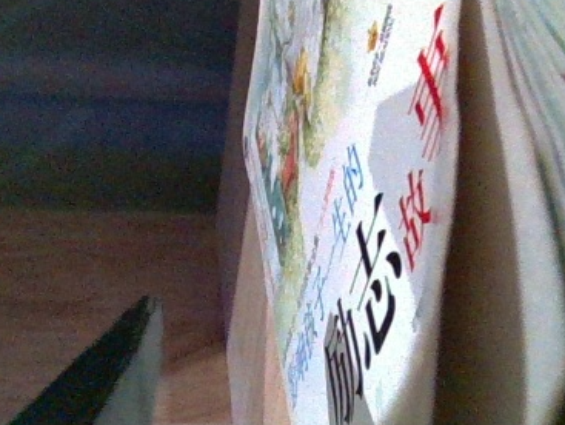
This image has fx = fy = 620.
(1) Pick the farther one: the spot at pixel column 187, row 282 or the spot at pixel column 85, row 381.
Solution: The spot at pixel column 187, row 282 sits farther back.
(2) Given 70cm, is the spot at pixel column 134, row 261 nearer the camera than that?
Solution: yes
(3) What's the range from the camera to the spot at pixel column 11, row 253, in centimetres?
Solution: It's about 43.2cm away.
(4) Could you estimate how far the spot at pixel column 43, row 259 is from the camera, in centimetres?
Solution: Roughly 43.2cm from the viewpoint.
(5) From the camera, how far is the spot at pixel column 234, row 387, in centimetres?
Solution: 36.0cm from the camera.
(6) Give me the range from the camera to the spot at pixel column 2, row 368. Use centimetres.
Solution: Depth: 35.4cm.
